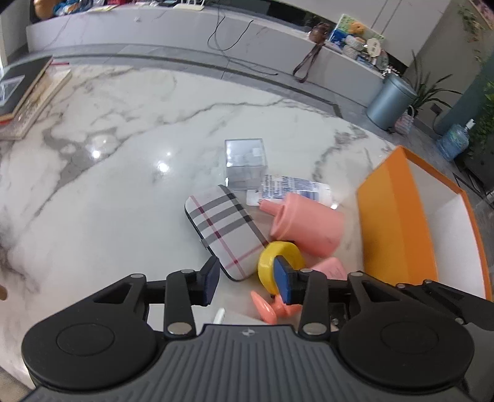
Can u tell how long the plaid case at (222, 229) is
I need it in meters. The true length of the plaid case at (222, 229), not its pixel size, is 0.101 m.
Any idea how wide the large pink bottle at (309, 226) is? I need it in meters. From the image, the width of the large pink bottle at (309, 226) is estimated at 0.050 m.
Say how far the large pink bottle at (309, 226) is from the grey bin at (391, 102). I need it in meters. The Euclidean distance from the large pink bottle at (309, 226) to the grey bin at (391, 102) measures 1.613 m.
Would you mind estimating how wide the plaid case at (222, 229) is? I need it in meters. Edge to edge, the plaid case at (222, 229) spans 0.061 m.
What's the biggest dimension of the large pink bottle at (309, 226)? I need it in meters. The length of the large pink bottle at (309, 226) is about 0.105 m.
